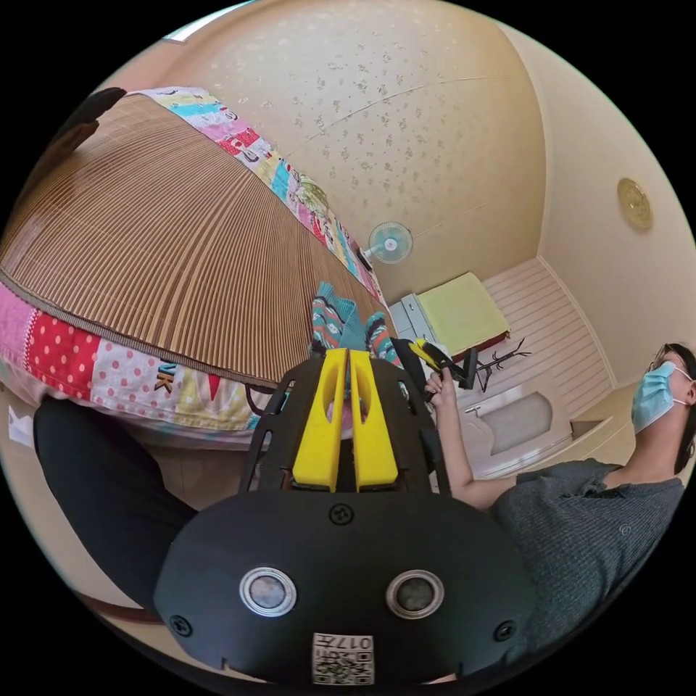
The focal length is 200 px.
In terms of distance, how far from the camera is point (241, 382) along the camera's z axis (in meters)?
0.336

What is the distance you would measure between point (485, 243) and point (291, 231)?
2.556 m

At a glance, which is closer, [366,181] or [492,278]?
[366,181]

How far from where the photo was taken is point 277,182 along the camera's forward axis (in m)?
0.854

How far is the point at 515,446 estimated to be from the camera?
80.71 inches

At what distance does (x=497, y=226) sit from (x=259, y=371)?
294.4cm

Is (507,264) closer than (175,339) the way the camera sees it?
No

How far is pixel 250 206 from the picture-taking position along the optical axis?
55.2cm

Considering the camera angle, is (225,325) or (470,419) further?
(470,419)

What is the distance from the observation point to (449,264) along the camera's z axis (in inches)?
93.56

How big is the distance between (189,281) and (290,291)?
32.5 cm

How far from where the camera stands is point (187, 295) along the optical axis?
0.280m

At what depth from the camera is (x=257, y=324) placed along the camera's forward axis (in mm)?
419

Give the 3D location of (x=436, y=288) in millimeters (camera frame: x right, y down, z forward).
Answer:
(1214, -955, 2672)

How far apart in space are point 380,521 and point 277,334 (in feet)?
1.536

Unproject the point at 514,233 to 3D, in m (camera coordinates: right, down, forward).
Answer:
(2.161, -1.611, 1.899)

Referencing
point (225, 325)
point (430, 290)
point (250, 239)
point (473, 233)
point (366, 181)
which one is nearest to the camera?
point (225, 325)

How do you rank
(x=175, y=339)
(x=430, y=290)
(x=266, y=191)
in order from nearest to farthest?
(x=175, y=339) < (x=266, y=191) < (x=430, y=290)

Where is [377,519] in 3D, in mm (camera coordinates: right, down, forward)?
(7, 44, 45)

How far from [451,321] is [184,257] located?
2719 millimetres

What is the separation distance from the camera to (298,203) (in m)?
1.052

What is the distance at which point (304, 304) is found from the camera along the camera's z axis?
0.631 m

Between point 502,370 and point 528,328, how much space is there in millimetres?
726
